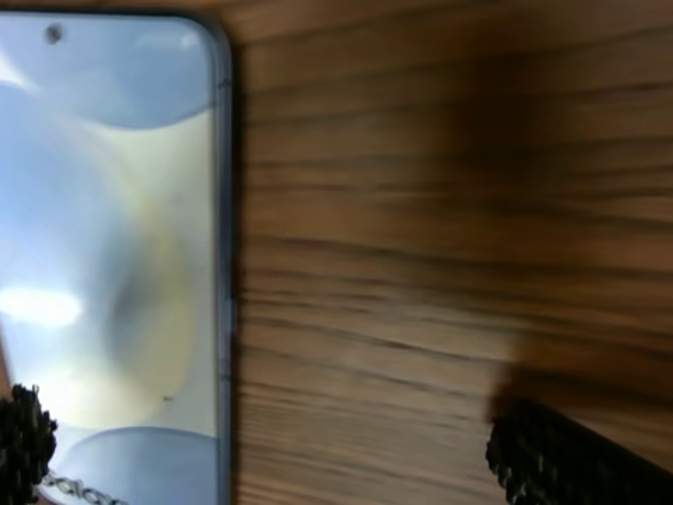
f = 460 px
the phone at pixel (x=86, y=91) fingertip range (m) = 0.08
